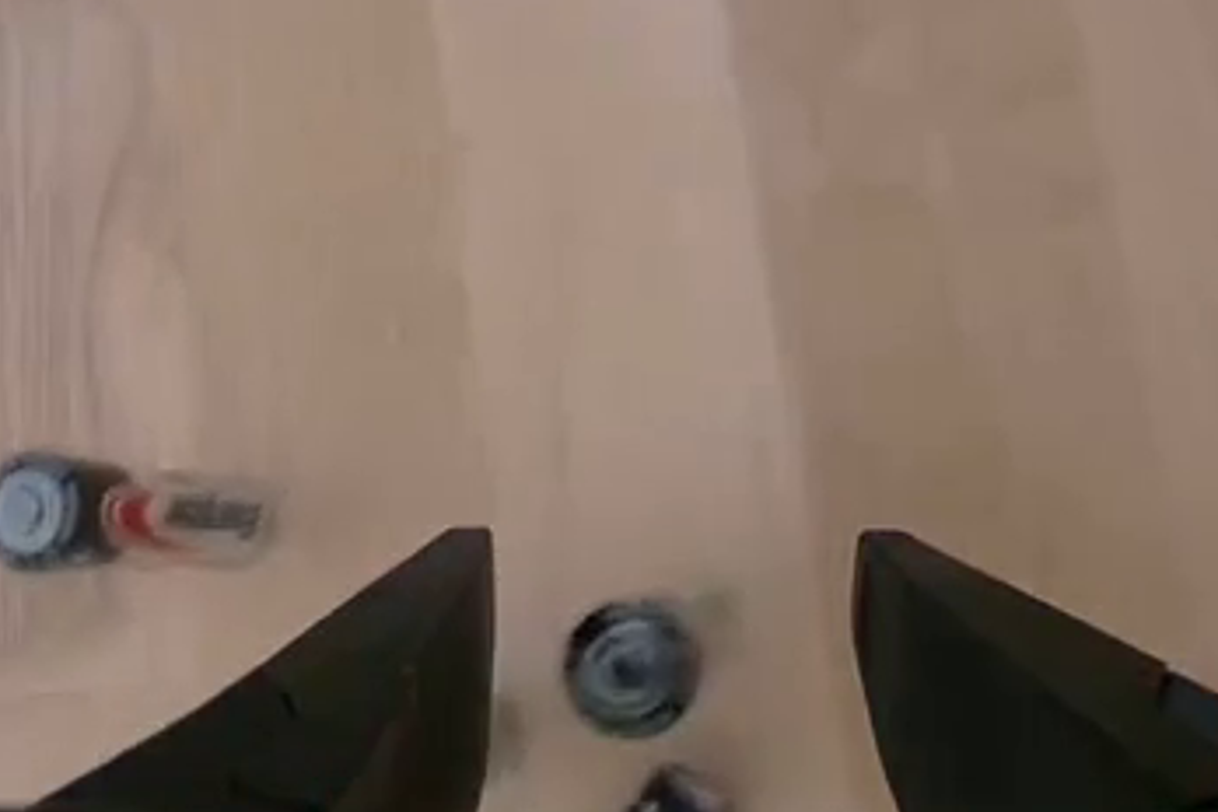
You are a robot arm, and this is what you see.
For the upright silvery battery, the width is 1.4 cm.
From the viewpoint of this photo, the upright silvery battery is 11.6 cm away.
